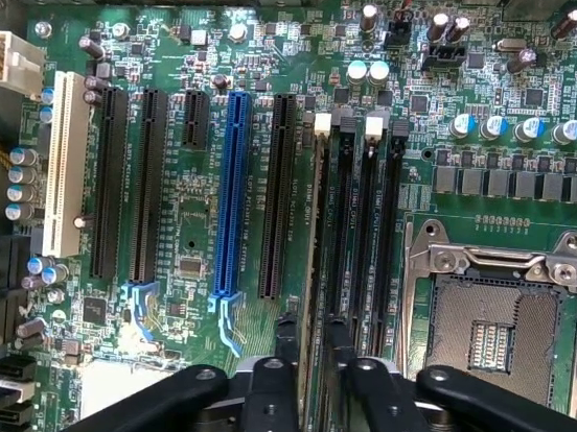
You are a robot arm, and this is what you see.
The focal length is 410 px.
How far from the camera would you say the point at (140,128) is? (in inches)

It's 7.6 inches away.

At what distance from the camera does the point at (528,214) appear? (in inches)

6.8 inches from the camera.

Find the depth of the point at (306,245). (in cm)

Looks like 18.4 centimetres.

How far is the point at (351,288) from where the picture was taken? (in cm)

17.8 centimetres.

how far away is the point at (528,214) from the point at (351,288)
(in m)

Approximately 0.079 metres.

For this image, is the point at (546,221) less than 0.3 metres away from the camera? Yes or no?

yes

